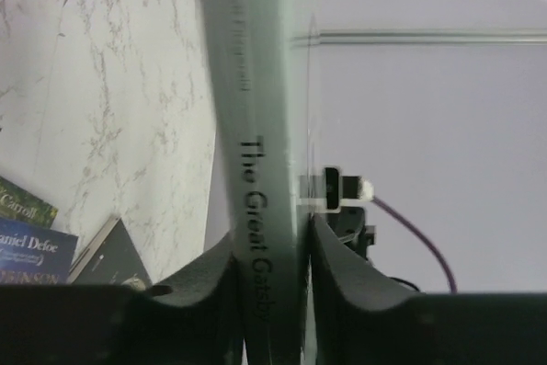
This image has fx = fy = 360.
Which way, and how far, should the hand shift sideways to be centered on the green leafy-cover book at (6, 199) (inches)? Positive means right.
-10.6
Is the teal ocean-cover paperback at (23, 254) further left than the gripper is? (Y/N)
Y
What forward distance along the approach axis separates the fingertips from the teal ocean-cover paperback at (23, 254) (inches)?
3.3
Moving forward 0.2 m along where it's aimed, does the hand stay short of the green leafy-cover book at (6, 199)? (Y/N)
N
